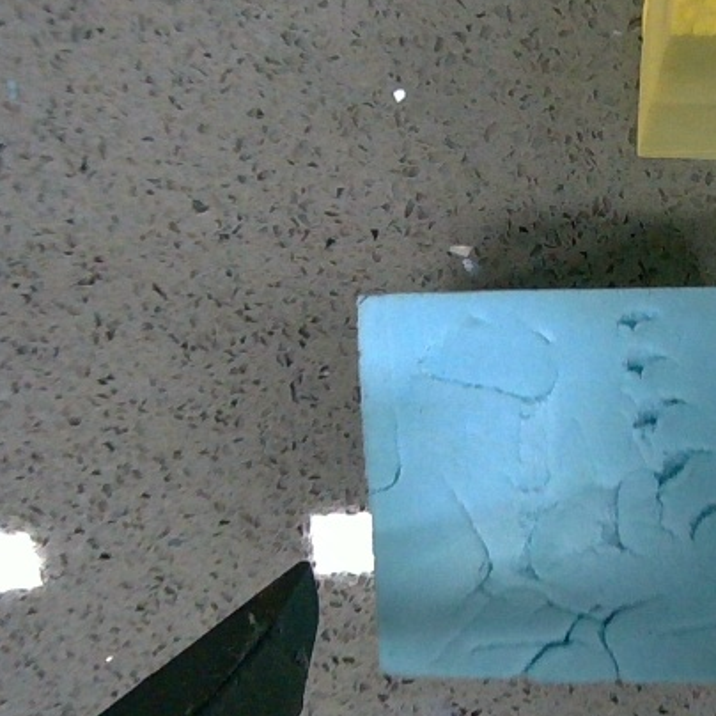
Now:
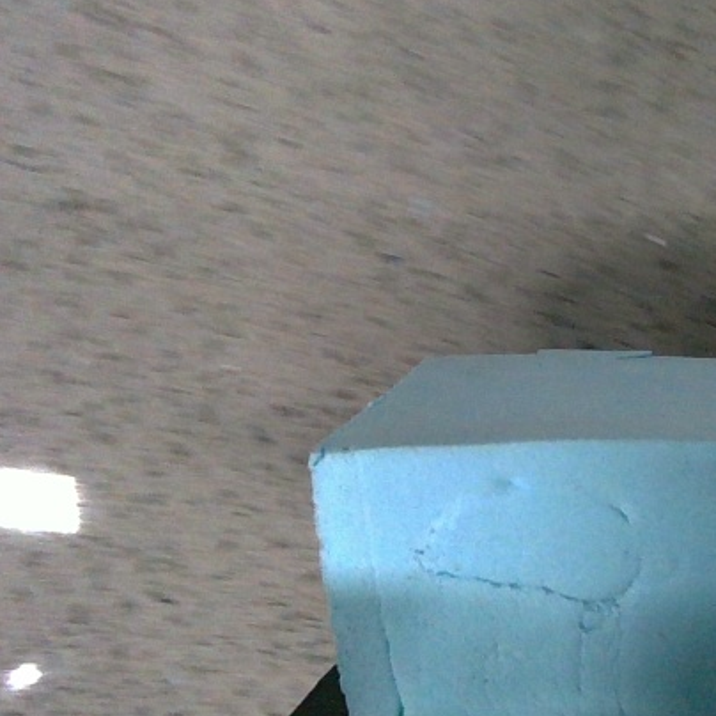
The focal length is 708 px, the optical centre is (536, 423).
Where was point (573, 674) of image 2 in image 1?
moved
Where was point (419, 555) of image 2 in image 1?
moved
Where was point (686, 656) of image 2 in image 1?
moved
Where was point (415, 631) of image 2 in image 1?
moved
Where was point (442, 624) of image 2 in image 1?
moved
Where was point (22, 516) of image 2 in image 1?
out of view
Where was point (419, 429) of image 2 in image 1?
moved
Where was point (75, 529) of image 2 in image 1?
out of view
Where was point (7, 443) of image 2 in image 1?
out of view
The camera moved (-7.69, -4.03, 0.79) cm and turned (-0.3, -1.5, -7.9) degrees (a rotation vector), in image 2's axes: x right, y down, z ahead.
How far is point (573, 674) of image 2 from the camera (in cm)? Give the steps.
Same point in image 1: it moved, so can't triangulate
Depth ≈ 6.2 cm
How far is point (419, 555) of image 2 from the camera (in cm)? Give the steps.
Same point in image 1: it moved, so can't triangulate
Depth ≈ 6.0 cm
